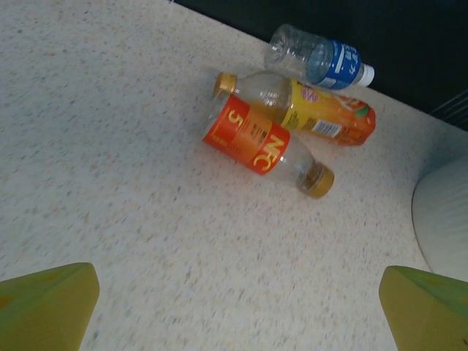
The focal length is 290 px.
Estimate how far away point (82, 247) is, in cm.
23.9
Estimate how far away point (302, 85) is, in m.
0.329
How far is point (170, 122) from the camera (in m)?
0.318
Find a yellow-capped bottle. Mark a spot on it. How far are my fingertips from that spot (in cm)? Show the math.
Where the fingertips would meet: pixel (237, 279), depth ≈ 9.3 cm
Yellow-capped bottle: pixel (344, 120), depth ≈ 34.3 cm
Ahead = object depth - fingertip depth = 34.3 - 9.3 = 25.0 cm
Right of the fingertips ≈ 13.2 cm
Down from the fingertips ≈ -10.0 cm
Total distance = √(ahead² + right² + down²) = √(25.0² + 13.2² + (-10.0)²) = 30.0 cm
